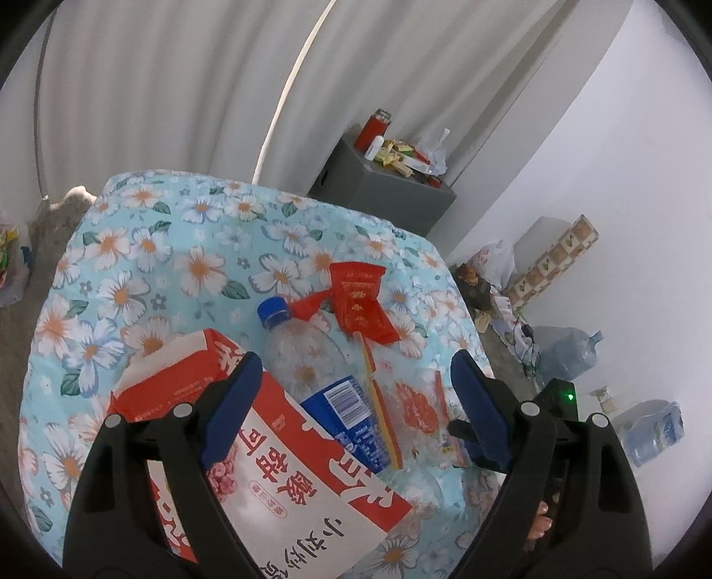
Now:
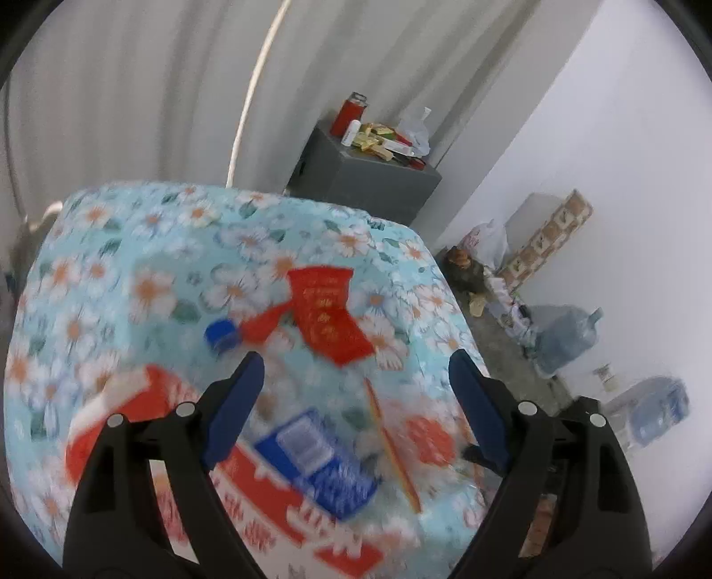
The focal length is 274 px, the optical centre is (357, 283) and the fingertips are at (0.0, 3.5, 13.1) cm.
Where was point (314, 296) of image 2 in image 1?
[350, 287]
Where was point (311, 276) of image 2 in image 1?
[349, 270]
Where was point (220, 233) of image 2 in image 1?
[265, 226]
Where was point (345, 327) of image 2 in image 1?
[375, 317]
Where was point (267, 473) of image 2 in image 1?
[313, 426]
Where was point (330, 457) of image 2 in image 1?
[367, 418]
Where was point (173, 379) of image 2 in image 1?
[230, 344]
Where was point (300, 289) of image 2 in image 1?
[339, 280]
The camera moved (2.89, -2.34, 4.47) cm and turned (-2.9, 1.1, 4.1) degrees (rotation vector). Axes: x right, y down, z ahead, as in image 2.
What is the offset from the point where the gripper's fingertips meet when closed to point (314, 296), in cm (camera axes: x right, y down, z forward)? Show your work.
Match in image 1: (350, 287)
Lens distortion: small
Corrected for the turn = (350, 287) rotated by (2.9, -1.1, -4.1) degrees = (345, 274)
Parallax in x = 345 - 314 = 31 px
Pixels from centre = 345 - 357 = -12 px
Depth = (focal length * move right - pixels from centre * move ahead) / parallax = (274 * 2.89 - (-12) * 4.47) / 31 = (791.86 - (-53.64)) / 31 = 845.5 / 31 = 27.3 cm
Right of the camera = (x - centre x) * depth / focal length = (314 - 357) * 27.3 / 274 = -4.3 cm
Down from the camera = (y - centre y) * depth / focal length = (296 - 283) * 27.3 / 274 = 1.3 cm
Offset = (right, down, depth) - fingertips = (-4.3, 1.3, 27.3) - (0.0, 3.5, 13.1) = (-4.3, -2.2, 14.2) cm
Is that point where the fingertips would close? no
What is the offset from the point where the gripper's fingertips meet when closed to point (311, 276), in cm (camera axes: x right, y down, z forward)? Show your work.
Match in image 1: (349, 270)
Lens distortion: small
Corrected for the turn = (349, 270) rotated by (2.9, -1.1, -4.1) degrees = (342, 257)
Parallax in x = 342 - 311 = 31 px
Pixels from centre = 342 - 357 = -15 px
Depth = (focal length * move right - pixels from centre * move ahead) / parallax = (274 * 2.89 - (-15) * 4.47) / 31 = (791.86 - (-67.05)) / 31 = 858.91 / 31 = 27.7 cm
Right of the camera = (x - centre x) * depth / focal length = (311 - 357) * 27.7 / 274 = -4.7 cm
Down from the camera = (y - centre y) * depth / focal length = (276 - 283) * 27.7 / 274 = -0.7 cm
Offset = (right, down, depth) - fingertips = (-4.7, -0.7, 27.7) - (0.0, 3.5, 13.1) = (-4.7, -4.2, 14.6) cm
Is that point where the fingertips would close? no
